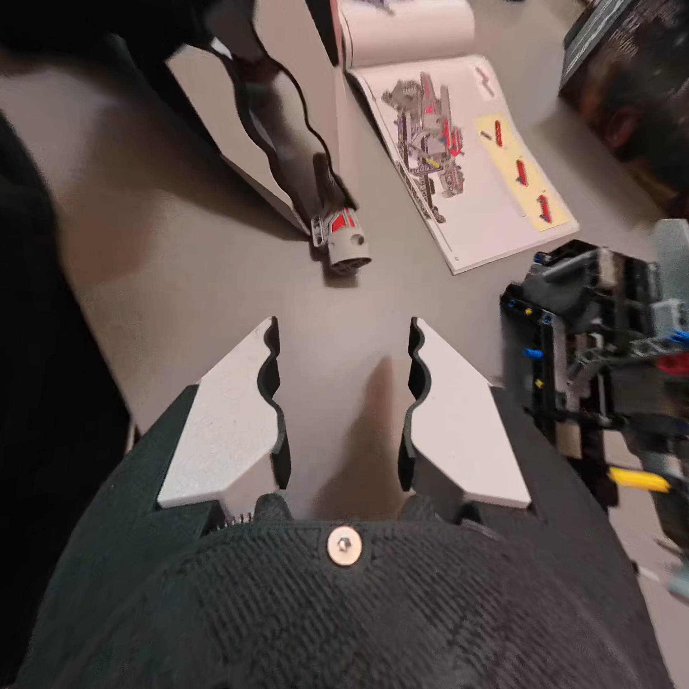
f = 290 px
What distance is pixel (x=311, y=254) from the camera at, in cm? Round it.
19 cm
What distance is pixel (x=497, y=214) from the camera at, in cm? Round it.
23 cm
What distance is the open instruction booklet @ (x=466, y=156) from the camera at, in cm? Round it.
24 cm
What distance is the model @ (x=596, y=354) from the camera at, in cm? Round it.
15 cm
